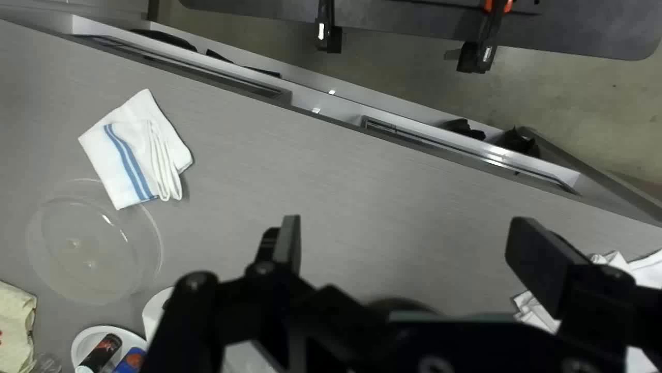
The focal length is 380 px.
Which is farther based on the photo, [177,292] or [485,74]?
[485,74]

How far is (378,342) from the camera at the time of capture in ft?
0.269

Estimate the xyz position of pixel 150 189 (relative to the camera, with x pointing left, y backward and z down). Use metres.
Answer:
(0.314, -0.659, 0.003)

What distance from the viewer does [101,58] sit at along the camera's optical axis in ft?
2.036

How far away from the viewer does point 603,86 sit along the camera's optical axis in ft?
4.510

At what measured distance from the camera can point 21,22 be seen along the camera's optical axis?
0.654 m

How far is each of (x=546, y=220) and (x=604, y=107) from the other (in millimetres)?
1088

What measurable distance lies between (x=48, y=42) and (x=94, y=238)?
35.7 cm

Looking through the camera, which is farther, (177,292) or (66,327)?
(66,327)

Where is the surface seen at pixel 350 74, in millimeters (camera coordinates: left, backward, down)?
(-76, -1512, -449)

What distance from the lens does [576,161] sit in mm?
1088

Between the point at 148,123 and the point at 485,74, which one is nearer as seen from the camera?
the point at 148,123

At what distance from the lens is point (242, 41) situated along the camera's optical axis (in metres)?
1.529

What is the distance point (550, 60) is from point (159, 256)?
4.655 ft

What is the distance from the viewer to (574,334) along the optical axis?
0.280 feet

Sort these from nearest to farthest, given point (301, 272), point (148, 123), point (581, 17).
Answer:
point (581, 17), point (148, 123), point (301, 272)

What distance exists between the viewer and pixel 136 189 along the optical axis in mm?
657

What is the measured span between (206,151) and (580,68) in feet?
4.494

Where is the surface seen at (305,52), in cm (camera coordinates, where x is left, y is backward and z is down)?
(10.5, -150.7, -53.9)

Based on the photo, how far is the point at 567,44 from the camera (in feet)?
1.643

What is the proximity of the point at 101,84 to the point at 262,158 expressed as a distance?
0.296 meters

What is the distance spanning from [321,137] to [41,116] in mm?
503

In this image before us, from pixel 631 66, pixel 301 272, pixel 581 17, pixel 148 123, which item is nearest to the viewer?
pixel 581 17
